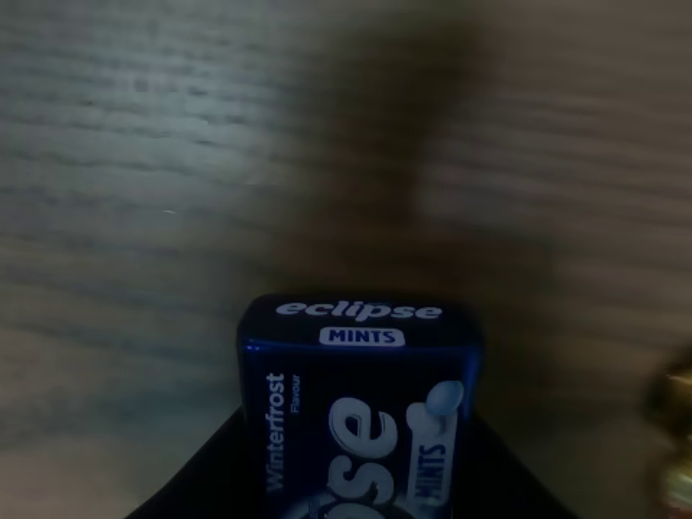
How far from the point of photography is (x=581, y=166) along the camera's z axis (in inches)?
3.68

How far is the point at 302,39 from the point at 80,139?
0.153ft

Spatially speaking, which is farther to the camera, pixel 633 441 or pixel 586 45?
pixel 633 441

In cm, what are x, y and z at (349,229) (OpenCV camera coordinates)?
(0.1, -0.6, 9.7)

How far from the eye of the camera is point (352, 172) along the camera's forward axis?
3.70 inches

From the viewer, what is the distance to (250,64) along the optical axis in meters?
0.089

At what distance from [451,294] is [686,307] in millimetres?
53

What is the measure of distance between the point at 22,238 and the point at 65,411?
0.128 feet

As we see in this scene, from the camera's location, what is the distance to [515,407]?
106mm

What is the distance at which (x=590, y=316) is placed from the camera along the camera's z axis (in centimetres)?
10.1

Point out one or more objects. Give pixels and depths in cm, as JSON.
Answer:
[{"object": "dark blue rectangular mint tin", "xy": [359, 378], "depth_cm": 6.9}]

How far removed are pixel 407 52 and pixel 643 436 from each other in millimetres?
102

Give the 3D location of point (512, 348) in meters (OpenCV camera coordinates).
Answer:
(0.037, 0.020, 0.103)

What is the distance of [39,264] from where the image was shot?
0.322 ft

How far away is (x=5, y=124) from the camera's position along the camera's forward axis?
9.2 centimetres

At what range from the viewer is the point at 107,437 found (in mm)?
107
